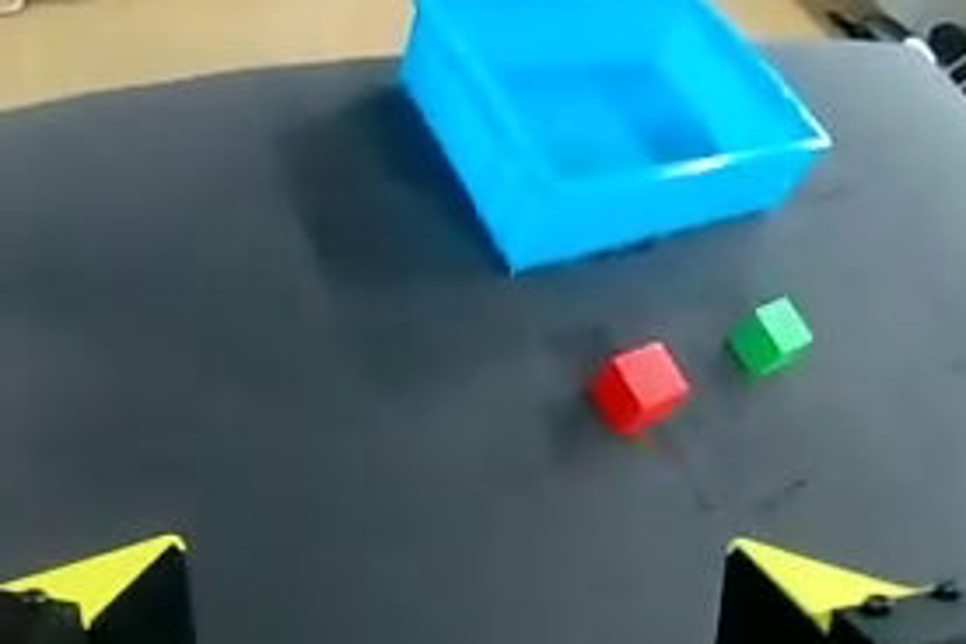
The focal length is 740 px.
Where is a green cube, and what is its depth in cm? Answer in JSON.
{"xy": [775, 334], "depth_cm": 36.9}
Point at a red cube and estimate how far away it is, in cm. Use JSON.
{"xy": [642, 386], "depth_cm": 32.7}
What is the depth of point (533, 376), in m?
0.350
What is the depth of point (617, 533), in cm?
31.0
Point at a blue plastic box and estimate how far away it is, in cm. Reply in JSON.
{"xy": [610, 117], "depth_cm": 48.0}
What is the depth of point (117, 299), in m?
0.320
